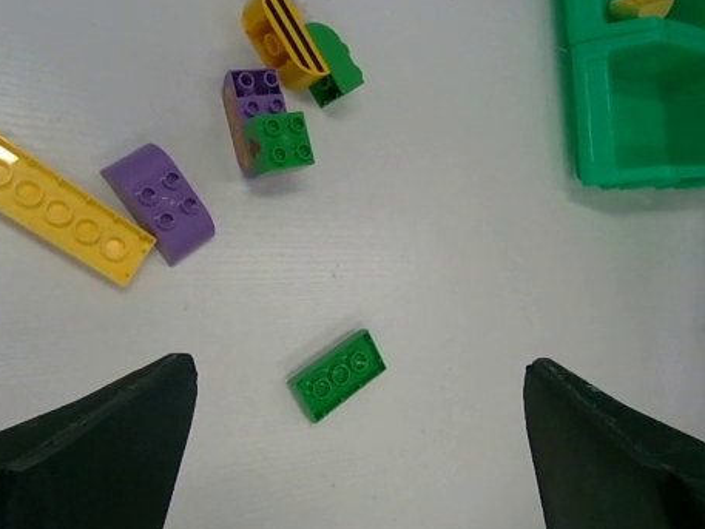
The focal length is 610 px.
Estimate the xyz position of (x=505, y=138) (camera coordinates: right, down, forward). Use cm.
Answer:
(12.5, -10.3, 49.3)

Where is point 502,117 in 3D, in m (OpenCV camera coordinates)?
(0.122, -0.119, 0.493)

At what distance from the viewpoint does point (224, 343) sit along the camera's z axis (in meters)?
0.359

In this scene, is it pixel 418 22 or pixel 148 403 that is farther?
pixel 418 22

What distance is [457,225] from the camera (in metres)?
0.460

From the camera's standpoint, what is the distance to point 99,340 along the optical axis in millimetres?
323

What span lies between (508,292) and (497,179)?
9.1 cm

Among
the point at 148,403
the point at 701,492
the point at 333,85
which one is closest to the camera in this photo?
the point at 701,492

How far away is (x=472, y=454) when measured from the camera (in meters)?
0.452

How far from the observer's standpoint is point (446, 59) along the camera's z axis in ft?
1.527

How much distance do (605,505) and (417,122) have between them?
38.2 cm

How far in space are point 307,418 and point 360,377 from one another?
0.044 m

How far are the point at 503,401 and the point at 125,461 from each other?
405 millimetres

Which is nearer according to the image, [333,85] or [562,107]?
[333,85]

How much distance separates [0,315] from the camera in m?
0.301

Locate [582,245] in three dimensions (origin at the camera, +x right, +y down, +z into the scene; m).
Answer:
(0.207, -0.017, 0.536)

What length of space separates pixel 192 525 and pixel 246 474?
4.1cm

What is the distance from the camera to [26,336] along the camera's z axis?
0.306 metres

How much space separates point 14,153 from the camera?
304mm

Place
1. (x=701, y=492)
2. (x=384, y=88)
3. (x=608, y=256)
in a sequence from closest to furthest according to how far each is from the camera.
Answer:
(x=701, y=492) < (x=384, y=88) < (x=608, y=256)

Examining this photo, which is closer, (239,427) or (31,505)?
(31,505)

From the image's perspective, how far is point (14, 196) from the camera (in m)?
0.299

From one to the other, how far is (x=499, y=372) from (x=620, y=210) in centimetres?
21.9
